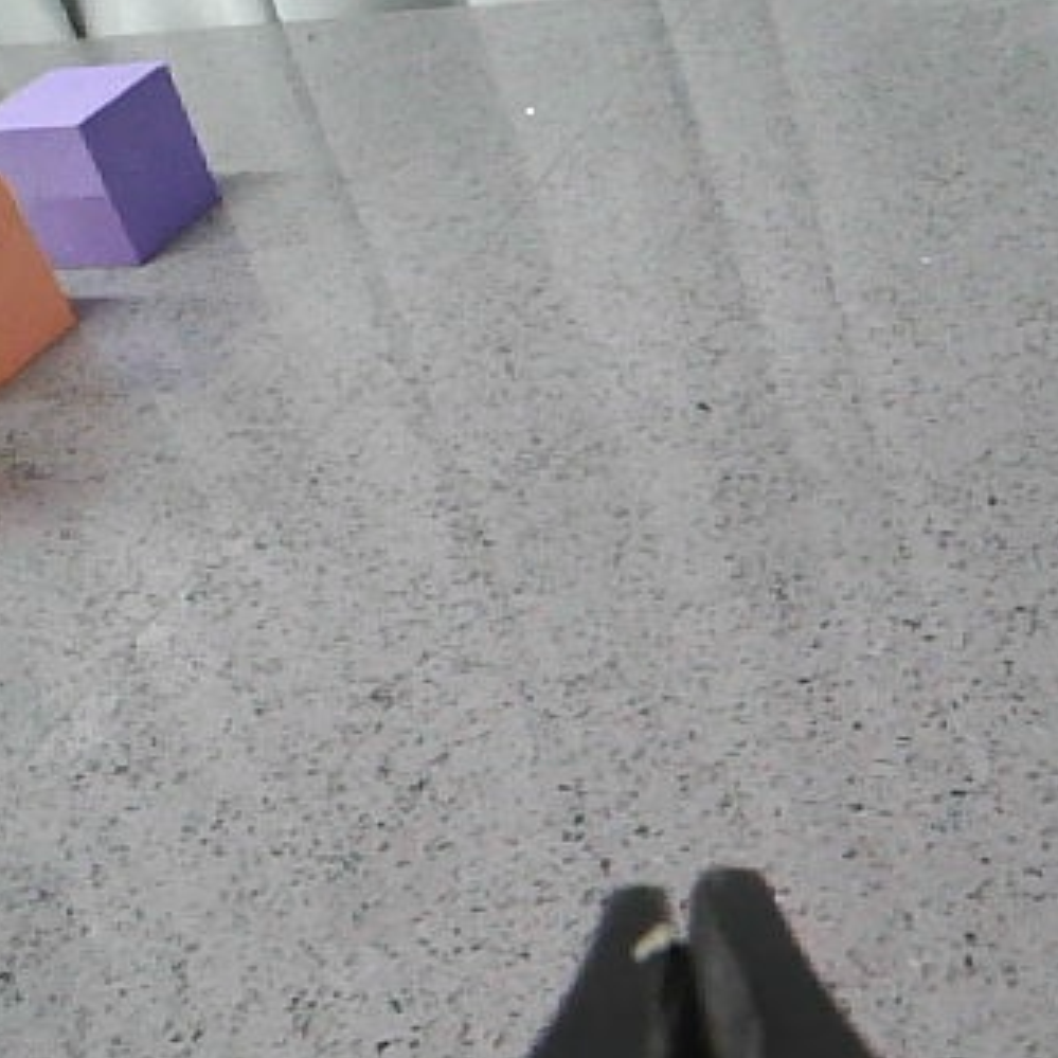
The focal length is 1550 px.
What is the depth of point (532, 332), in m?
0.510
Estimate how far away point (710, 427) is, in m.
0.438
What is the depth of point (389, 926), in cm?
31.6
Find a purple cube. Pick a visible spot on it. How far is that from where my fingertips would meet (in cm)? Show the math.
Where the fingertips would meet: pixel (710, 996), depth: about 11.7 cm
Purple cube: pixel (93, 144), depth: about 60.9 cm
Forward = object depth - fingertip depth = 60.9 - 11.7 = 49.2 cm
Right of the fingertips: about -23.7 cm
Down from the fingertips: about -19.9 cm
Total distance = sqrt(forward^2 + right^2 + down^2) = sqrt(49.2^2 + (-23.7)^2 + (-19.9)^2) = 58.1 cm
